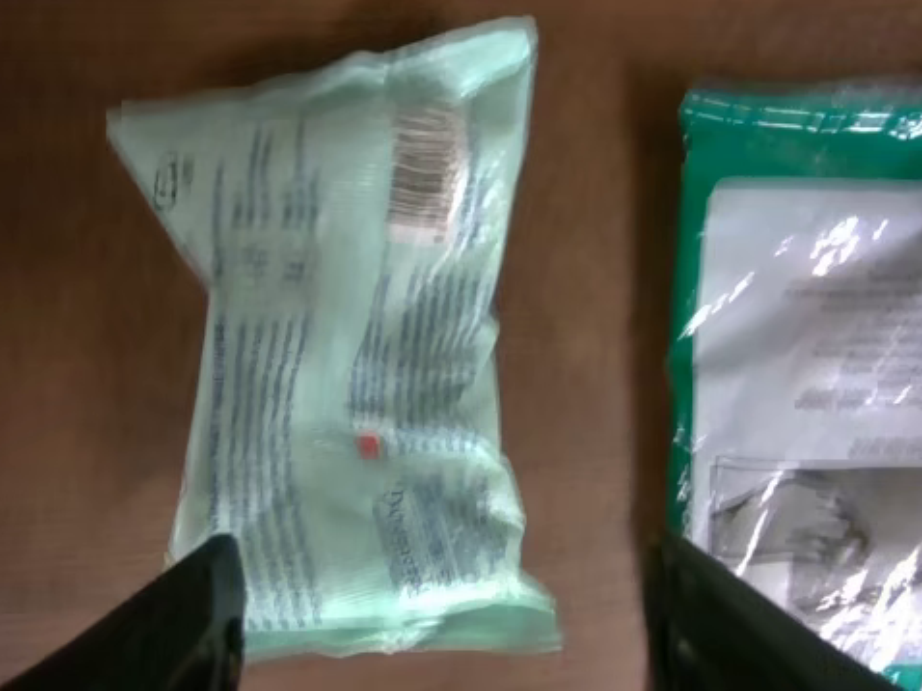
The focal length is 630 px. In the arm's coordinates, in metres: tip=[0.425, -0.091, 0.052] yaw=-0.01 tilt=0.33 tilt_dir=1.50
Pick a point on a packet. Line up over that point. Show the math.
Packet: pixel (326, 178)
Spot straight below the gripper: (438, 496)
Gap right in the image ~ -0.020 m
Gap up in the image ~ 0.060 m
Image right, in the arm's axes = (cos(yaw), sin(yaw)) = (cos(-0.01), sin(-0.01)) = (1.000, -0.010)
Image up, in the arm's axes = (-sin(yaw), cos(yaw)) = (0.010, 1.000)
Move = gap right * image right + gap up * image up = -0.020 * (1.000, -0.010) + 0.060 * (0.010, 1.000) = (-0.019, 0.060) m
Target = tip + move = (0.425, -0.091) + (-0.019, 0.060) = (0.406, -0.031) m
Distance to move = sqrt((-0.019)**2 + 0.060**2) = 0.063 m
Lined up already (within 0.02 m)? 0.063 >= 0.02, so no
